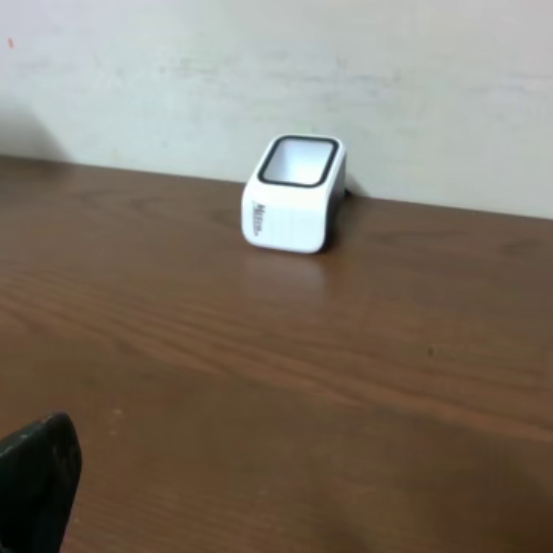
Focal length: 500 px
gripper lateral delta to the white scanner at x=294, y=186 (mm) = left by 31
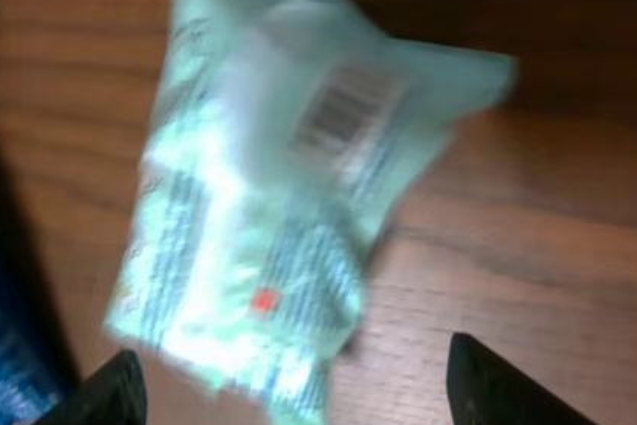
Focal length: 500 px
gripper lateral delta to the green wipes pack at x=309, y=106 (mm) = right by 6
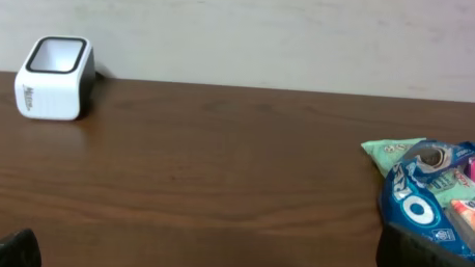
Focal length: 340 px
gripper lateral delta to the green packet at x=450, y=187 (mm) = right by 259
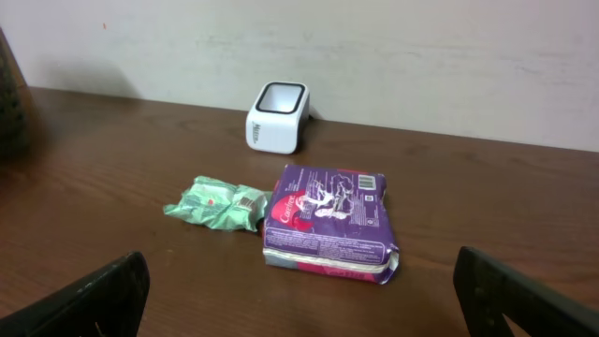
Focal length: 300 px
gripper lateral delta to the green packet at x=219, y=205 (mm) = left by 88
